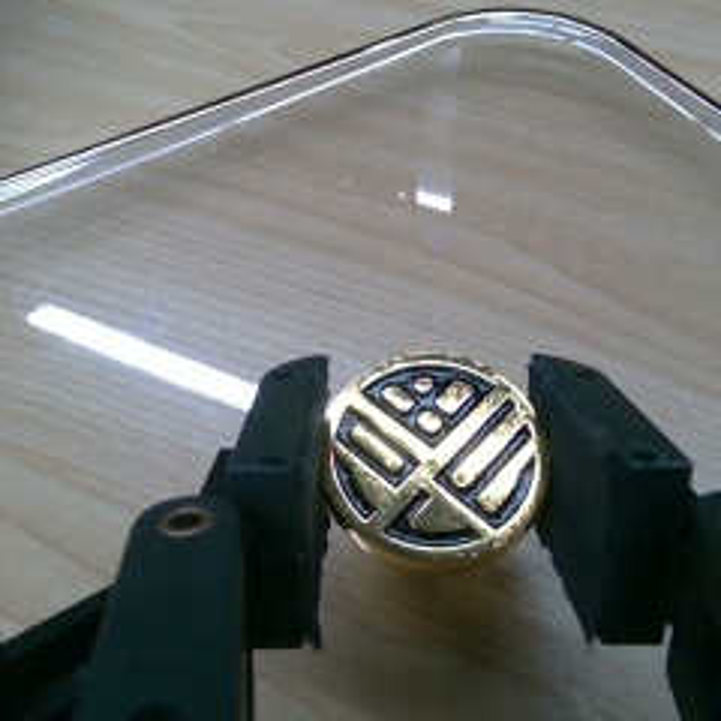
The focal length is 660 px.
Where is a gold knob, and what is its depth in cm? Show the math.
Position in the image: (431, 452)
Edge pixels: (328, 461), (545, 461)
Span in the image = 545 − 328 = 217 px
Physical span ≈ 2.8 cm
Depth = focal length × physical span / span in the image = 660 × 2.8 / 217 = 8.5 cm
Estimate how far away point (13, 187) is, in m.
0.180
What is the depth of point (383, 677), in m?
0.109
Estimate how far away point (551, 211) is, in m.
0.170
